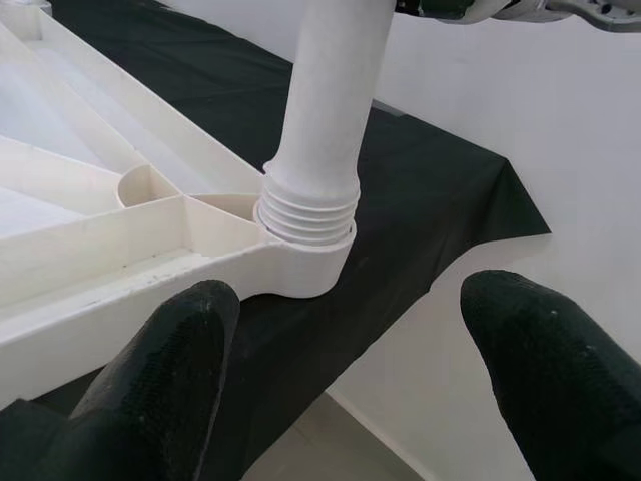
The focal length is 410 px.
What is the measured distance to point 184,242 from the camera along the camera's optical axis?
9.78 inches

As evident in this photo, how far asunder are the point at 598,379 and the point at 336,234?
7.02 inches

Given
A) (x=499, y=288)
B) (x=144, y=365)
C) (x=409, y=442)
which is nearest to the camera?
(x=144, y=365)

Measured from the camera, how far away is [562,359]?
6.8cm

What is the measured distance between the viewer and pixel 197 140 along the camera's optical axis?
12.04 inches

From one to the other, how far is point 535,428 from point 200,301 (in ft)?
0.22

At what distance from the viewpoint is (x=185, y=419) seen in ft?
0.23

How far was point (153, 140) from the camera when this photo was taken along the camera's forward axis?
0.35 metres

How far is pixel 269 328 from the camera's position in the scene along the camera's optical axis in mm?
220

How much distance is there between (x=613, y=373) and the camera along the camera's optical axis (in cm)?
6.2

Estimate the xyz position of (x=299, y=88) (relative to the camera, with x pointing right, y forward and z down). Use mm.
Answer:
(-11, 197, -74)

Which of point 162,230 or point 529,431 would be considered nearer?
point 529,431

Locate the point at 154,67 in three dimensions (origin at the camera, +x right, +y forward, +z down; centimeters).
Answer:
(-21.4, 51.2, -22.0)

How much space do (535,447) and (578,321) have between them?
0.080 feet

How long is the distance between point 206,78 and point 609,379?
547 mm

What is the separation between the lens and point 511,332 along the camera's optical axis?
0.08 metres

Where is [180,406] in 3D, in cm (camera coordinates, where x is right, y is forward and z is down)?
(-2.4, 6.8, 2.8)

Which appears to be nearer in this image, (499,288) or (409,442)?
(499,288)

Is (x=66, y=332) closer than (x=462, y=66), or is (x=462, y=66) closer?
(x=66, y=332)

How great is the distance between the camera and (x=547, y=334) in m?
0.07

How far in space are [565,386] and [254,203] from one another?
0.678 ft

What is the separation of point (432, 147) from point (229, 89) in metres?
0.26

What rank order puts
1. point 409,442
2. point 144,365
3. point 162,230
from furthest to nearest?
1. point 409,442
2. point 162,230
3. point 144,365
